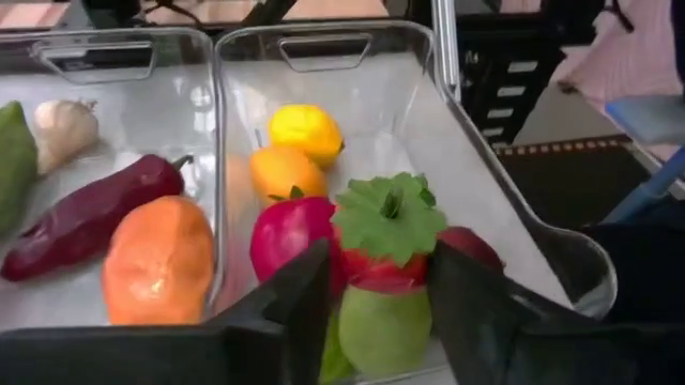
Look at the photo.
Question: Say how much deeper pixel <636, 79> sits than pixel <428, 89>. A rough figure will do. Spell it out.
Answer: One hundred eight centimetres

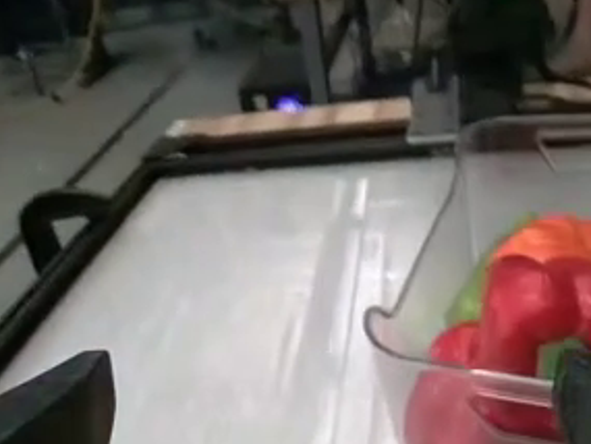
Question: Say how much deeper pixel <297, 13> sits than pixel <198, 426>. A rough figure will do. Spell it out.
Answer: One hundred fifty-nine centimetres

